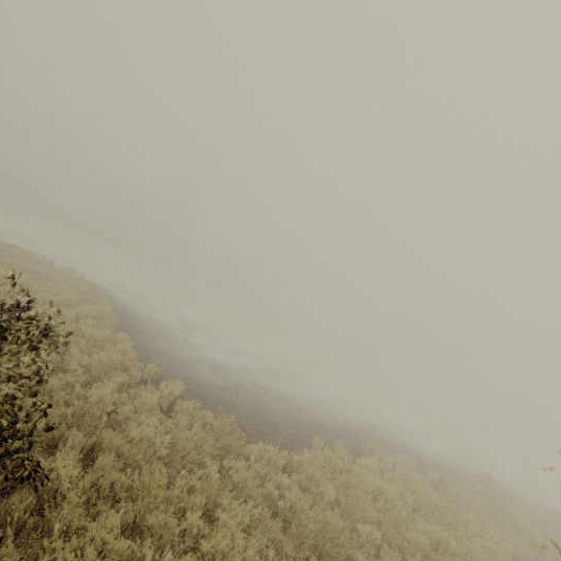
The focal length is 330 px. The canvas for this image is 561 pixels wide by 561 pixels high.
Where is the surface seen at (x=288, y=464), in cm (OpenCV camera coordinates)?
(17, 420, 790)

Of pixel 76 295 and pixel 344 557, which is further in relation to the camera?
pixel 76 295

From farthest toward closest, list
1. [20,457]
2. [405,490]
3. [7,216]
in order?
[7,216] > [405,490] > [20,457]

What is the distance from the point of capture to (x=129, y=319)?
1424 centimetres

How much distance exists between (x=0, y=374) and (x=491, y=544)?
988 cm

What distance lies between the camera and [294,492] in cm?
624

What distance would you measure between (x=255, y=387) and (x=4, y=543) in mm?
9704

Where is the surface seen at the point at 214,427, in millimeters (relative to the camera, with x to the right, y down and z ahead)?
(-1436, 3168, 7349)

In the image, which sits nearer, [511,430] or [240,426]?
[240,426]

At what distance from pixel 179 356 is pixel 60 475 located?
8.17 m

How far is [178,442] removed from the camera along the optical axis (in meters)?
6.00

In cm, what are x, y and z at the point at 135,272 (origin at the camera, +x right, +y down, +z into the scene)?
(-1400, -82, 3171)

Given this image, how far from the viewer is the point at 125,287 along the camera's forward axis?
69.8 feet

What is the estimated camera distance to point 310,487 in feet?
22.6

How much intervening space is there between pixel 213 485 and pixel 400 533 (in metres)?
4.24

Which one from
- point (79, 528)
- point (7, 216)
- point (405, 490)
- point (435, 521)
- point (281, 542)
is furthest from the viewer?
point (7, 216)

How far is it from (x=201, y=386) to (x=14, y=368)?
7.24 metres

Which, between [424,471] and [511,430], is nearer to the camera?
[424,471]

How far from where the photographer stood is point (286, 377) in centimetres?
1695

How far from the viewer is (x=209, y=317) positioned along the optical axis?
25.4m

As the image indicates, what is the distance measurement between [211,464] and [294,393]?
851 cm
